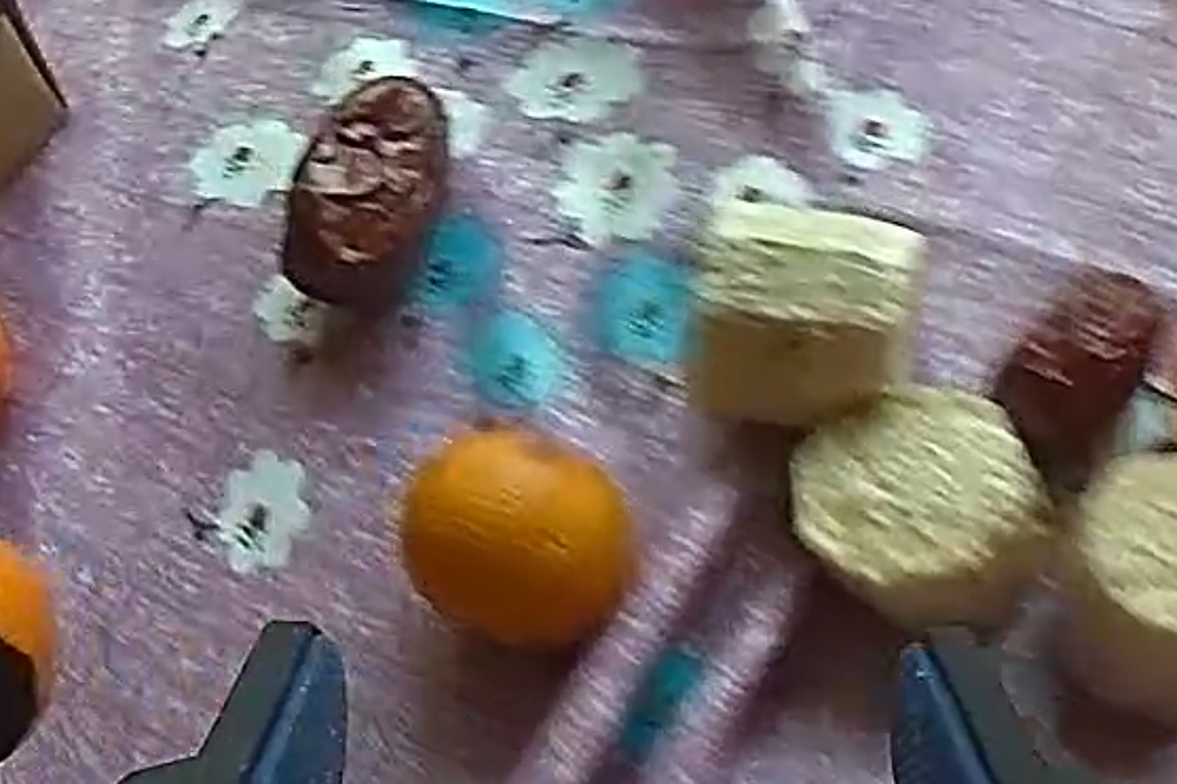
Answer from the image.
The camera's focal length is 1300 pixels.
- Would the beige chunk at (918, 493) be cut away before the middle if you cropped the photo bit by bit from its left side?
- no
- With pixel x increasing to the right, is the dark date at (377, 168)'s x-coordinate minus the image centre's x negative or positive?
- negative
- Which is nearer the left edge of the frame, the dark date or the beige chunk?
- the dark date
